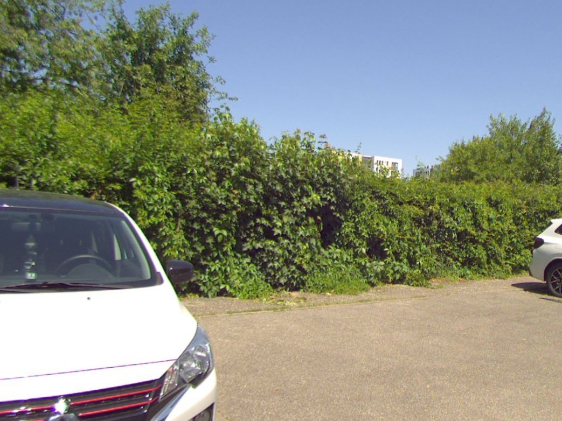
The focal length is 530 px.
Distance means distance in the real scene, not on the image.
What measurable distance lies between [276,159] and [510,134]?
1450cm

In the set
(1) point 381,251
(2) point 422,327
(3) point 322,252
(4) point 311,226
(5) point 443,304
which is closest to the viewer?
(2) point 422,327

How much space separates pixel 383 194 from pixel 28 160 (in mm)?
6108

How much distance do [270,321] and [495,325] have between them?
3.05 metres

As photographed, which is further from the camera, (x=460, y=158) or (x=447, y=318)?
(x=460, y=158)

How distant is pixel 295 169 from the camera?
9.38 m

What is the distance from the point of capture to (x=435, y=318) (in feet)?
23.6

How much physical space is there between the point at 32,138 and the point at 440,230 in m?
8.09

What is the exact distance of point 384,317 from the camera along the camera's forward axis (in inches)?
281

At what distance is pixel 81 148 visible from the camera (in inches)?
304

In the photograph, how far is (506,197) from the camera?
1253cm

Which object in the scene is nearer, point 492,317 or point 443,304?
point 492,317

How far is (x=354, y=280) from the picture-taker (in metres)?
9.60

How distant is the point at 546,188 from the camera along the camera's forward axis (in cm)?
1455

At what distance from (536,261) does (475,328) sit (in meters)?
4.71

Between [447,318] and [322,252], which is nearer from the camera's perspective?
[447,318]

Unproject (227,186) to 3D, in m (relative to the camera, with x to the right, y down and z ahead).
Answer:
(-0.78, -0.34, 8.30)

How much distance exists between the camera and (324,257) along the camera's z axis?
9570 millimetres

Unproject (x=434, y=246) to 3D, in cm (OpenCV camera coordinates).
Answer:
(339, 76, 1140)

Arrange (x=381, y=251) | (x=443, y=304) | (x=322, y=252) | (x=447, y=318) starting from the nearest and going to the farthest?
(x=447, y=318), (x=443, y=304), (x=322, y=252), (x=381, y=251)

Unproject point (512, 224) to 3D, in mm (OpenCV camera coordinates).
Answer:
(5751, 317, 12690)

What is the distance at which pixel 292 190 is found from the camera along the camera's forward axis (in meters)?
9.22

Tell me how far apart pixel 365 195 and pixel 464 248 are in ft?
11.1
